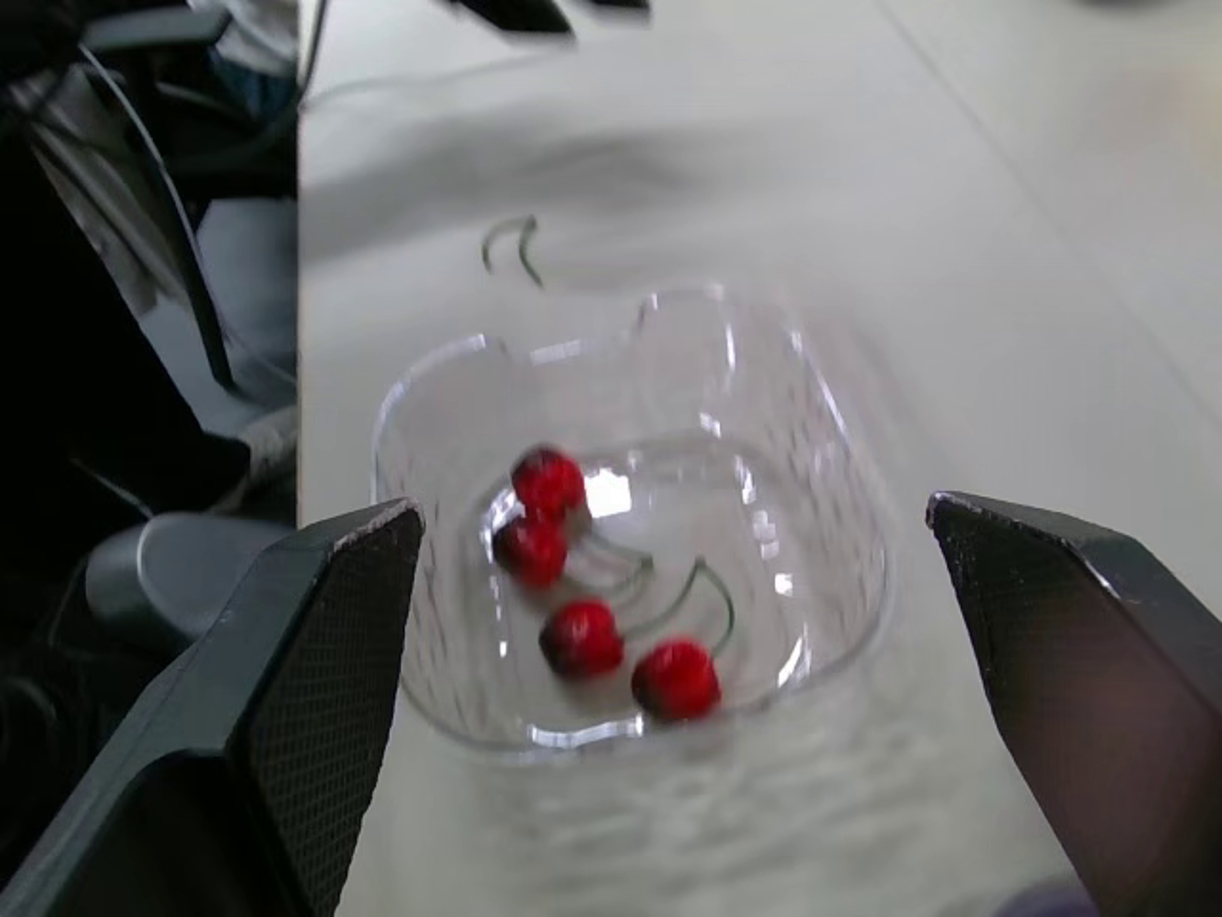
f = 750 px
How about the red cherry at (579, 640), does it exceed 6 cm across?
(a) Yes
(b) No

(b) No

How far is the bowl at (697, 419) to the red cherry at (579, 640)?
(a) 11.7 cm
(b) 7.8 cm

(a) 11.7 cm

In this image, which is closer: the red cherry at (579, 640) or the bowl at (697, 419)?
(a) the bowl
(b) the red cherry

(b) the red cherry

